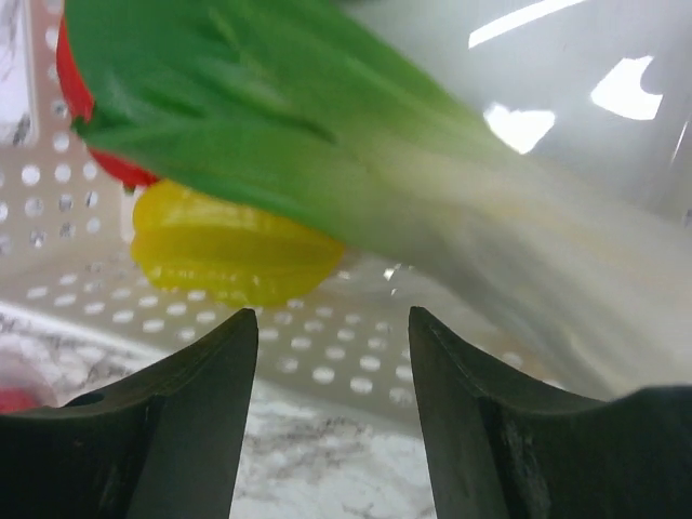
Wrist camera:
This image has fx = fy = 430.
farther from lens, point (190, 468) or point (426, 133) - Point (426, 133).
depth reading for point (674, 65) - 16.5 centimetres.
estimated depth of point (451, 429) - 8.8 centimetres.
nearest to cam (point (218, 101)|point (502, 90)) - Point (218, 101).
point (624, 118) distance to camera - 17.3 centimetres.
